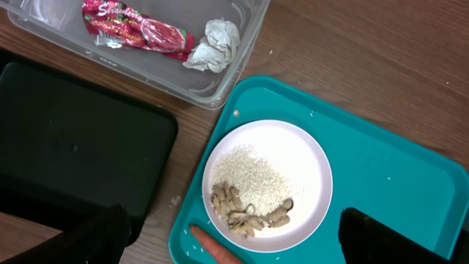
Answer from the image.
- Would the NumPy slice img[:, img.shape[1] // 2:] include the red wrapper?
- No
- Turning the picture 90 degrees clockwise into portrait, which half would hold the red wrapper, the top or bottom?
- Top
